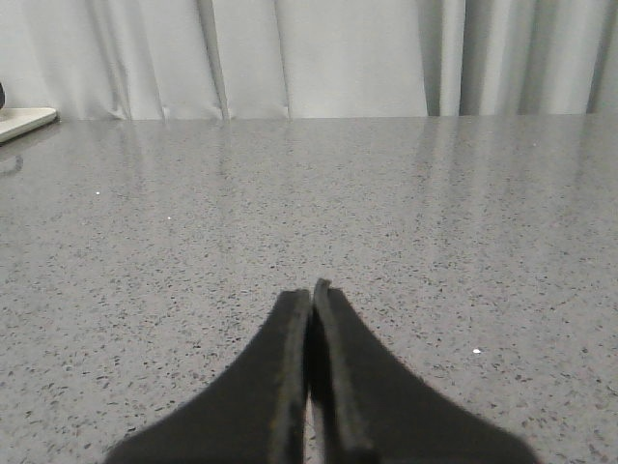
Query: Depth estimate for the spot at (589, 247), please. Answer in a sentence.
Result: From where the picture was taken, the spot at (589, 247) is about 31.5 centimeters away.
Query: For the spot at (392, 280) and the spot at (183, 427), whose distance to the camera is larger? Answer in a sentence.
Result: Out of the spot at (392, 280) and the spot at (183, 427), the one further from the camera is the spot at (392, 280).
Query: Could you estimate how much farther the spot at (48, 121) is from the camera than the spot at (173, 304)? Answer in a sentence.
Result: Taking the spot at (173, 304) as the reference, the spot at (48, 121) is farther away by 40.7 centimeters.
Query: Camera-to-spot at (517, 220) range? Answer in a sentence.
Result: Looking through the camera, the spot at (517, 220) is about 35.5 centimeters away.
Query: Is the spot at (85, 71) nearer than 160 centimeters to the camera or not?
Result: yes
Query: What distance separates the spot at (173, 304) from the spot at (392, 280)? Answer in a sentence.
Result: Between the spot at (173, 304) and the spot at (392, 280), the distance is 12.9 centimeters.
